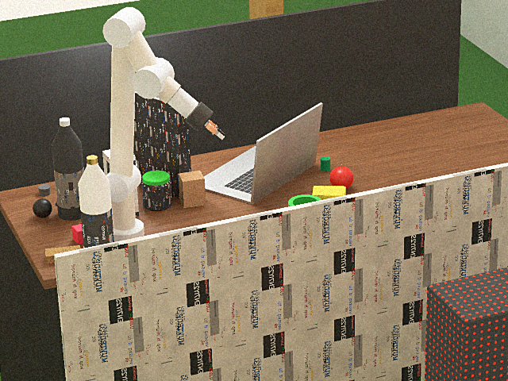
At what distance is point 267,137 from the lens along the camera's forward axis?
14.873 feet

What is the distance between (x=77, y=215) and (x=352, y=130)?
1059 millimetres

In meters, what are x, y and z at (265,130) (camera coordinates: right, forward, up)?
(0.040, 5.240, 0.207)

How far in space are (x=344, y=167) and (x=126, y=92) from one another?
81.3cm

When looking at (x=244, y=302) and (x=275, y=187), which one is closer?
(x=244, y=302)

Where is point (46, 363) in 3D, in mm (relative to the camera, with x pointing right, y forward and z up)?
(-725, 5287, -603)

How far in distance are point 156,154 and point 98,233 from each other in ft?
1.575

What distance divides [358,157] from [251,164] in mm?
352

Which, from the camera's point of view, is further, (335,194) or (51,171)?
(51,171)

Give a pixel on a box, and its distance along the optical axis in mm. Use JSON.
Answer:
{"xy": [192, 189], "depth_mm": 4582}

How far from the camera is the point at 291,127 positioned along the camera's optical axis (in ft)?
15.204

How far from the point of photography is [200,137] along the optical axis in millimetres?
5155

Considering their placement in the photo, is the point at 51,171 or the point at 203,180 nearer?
the point at 203,180

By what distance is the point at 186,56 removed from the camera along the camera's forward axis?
5012mm

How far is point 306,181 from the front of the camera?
15.584 feet

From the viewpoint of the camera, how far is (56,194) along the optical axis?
4.536 meters

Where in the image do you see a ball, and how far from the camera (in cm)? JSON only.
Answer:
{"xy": [42, 208], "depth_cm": 453.2}

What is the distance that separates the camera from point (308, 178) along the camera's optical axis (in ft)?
15.634

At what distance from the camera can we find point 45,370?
5.297 metres
